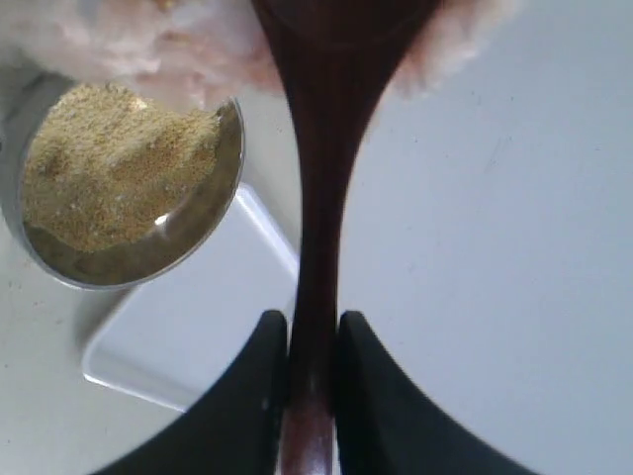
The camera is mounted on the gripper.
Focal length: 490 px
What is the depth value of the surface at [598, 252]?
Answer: roughly 0.439m
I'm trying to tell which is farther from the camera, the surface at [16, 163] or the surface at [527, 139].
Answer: the surface at [527, 139]
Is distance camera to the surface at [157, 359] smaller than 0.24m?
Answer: no
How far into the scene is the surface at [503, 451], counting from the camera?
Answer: roughly 0.549m
